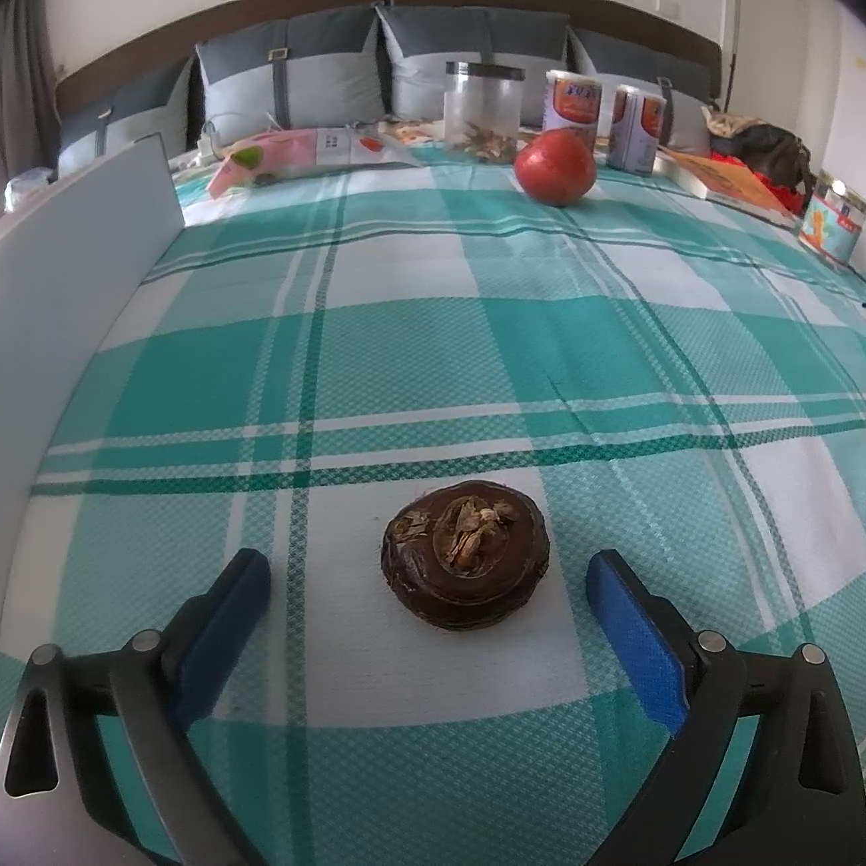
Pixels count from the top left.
The estimated width of the small dark brown fruit seen at (x=464, y=554) is 4 cm.
The estimated depth of the small dark brown fruit seen at (x=464, y=554) from the camera is 9 cm.
Going straight from the small dark brown fruit seen at (x=464, y=554) to the red round fruit seen at (x=557, y=166) covers 29 cm.
